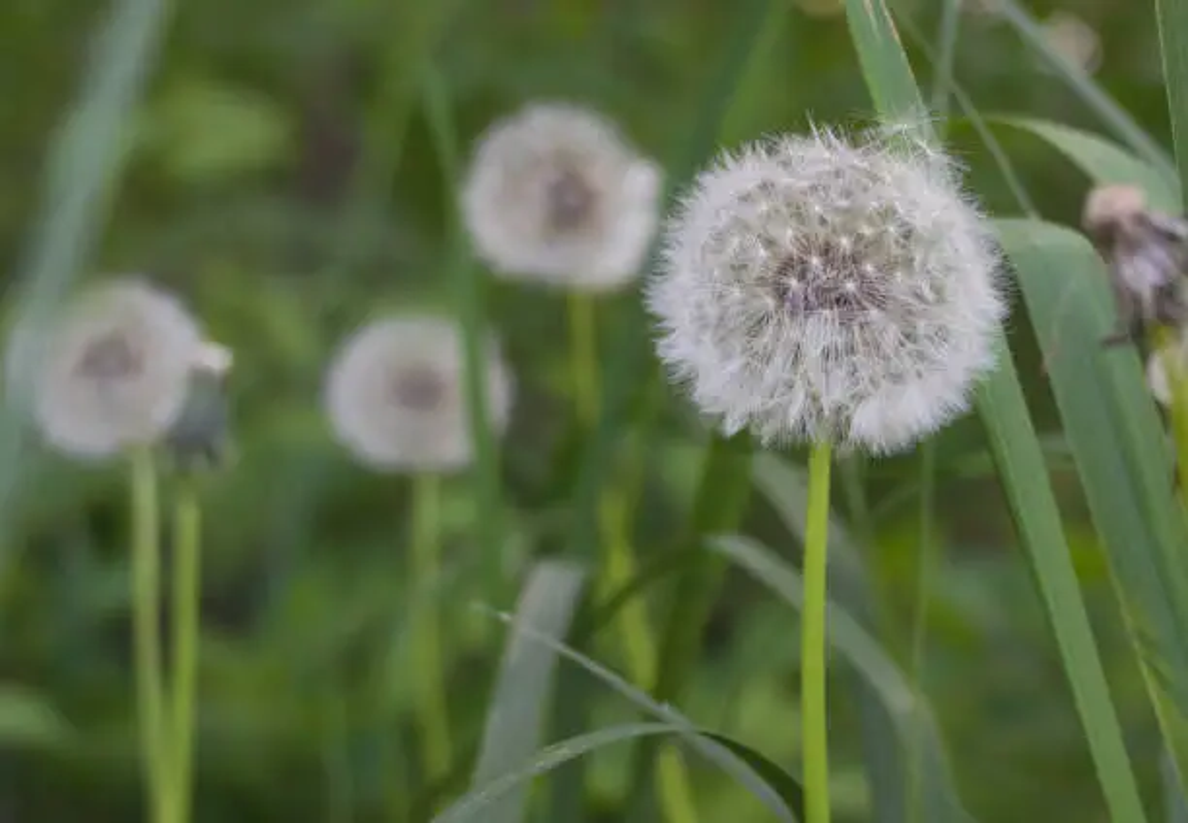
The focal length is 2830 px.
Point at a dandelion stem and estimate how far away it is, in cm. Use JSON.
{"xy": [431, 625], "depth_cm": 65.6}
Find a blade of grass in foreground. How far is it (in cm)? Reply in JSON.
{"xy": [468, 325], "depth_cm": 59.0}
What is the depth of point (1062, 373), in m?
0.444
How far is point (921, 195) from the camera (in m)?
0.423
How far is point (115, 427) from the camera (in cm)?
61.2
